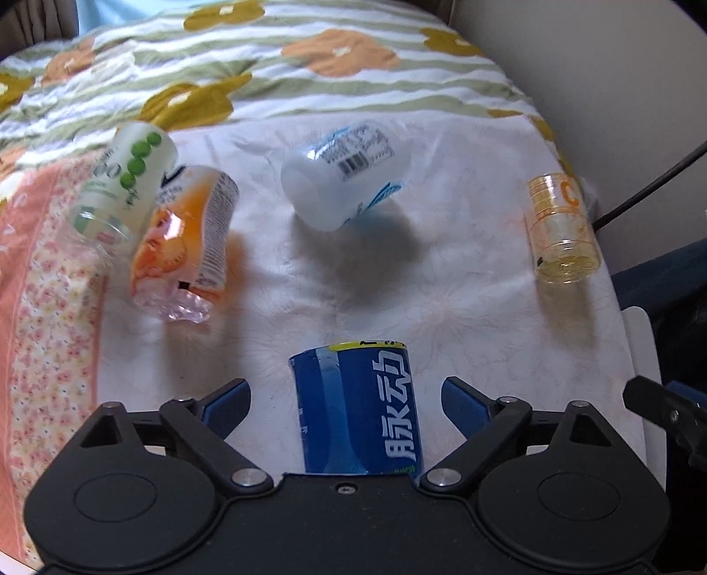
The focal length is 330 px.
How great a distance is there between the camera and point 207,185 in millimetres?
175

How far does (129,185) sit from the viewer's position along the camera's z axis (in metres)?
0.175

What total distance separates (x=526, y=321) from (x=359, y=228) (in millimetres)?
149

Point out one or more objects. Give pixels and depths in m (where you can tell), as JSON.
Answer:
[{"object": "clear orange-printed cup", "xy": [561, 226]}, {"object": "blue cup", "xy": [358, 407]}, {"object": "orange-labelled cup", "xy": [186, 239], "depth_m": 0.159}, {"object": "barcode", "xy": [356, 161], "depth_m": 0.191}, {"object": "flowered quilt", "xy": [265, 67], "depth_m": 0.573}, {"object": "white cloth", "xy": [464, 274], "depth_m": 0.238}]

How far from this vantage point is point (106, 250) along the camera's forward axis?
0.601ft

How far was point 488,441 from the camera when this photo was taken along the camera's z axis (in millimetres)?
73

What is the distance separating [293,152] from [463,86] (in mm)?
591

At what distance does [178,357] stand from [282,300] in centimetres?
7.9

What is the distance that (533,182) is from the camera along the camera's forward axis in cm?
23.5

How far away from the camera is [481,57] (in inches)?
26.83

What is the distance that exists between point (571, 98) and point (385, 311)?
0.914 meters

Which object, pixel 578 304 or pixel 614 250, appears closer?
pixel 578 304

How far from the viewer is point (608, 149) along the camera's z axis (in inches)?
21.88

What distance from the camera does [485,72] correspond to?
24.05 inches

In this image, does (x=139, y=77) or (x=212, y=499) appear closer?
(x=212, y=499)

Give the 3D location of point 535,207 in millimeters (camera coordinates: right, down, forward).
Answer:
(156, -82, 232)

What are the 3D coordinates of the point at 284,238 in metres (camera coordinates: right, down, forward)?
(-0.045, -0.049, 0.229)

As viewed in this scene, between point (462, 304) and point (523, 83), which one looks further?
point (523, 83)
